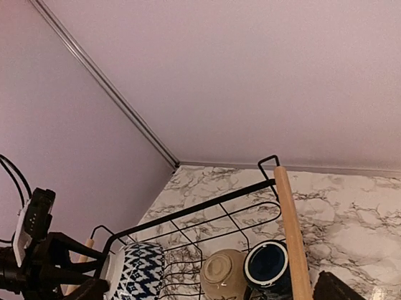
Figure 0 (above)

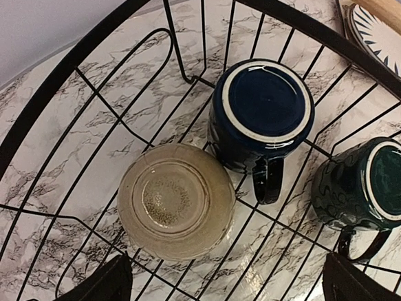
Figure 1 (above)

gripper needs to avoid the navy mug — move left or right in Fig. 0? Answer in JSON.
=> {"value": "left"}
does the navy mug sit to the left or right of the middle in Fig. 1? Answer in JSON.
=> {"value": "right"}
